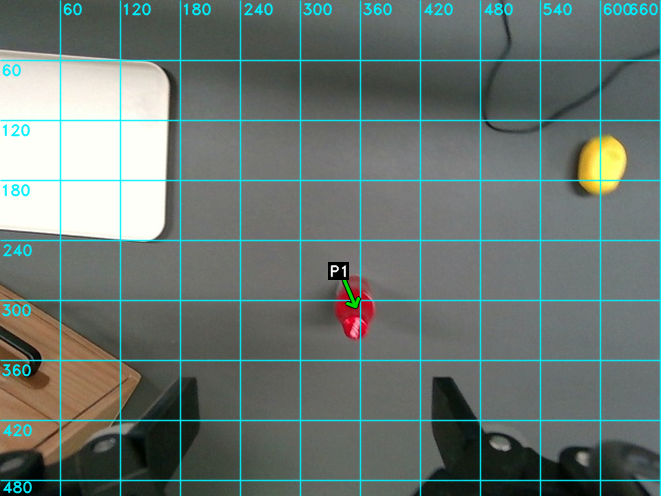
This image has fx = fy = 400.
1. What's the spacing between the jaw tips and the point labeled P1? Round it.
33cm
